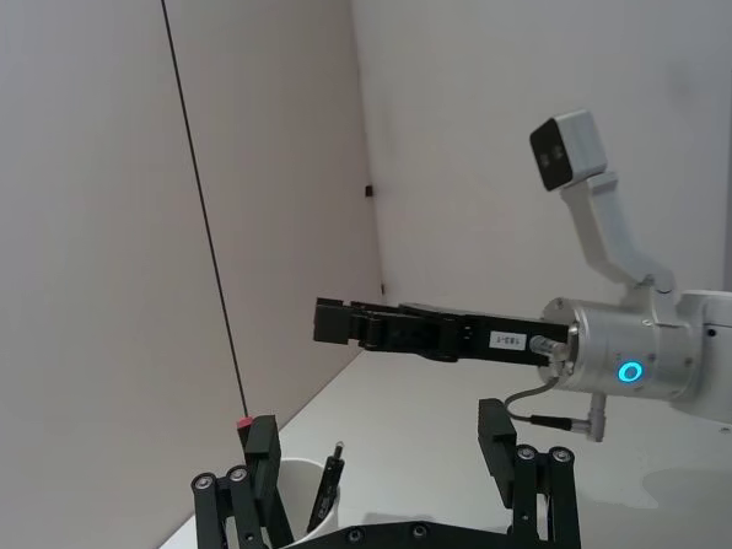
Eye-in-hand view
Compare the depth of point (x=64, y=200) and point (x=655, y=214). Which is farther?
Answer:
Point (x=655, y=214).
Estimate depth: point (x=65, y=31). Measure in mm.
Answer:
357 millimetres.
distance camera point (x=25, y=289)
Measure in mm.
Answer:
332 millimetres.
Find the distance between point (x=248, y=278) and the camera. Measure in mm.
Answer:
557 millimetres.
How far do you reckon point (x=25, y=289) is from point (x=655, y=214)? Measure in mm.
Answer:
721 millimetres.
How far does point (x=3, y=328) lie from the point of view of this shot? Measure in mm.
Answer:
319 millimetres.
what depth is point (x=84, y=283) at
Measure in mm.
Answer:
373 millimetres.
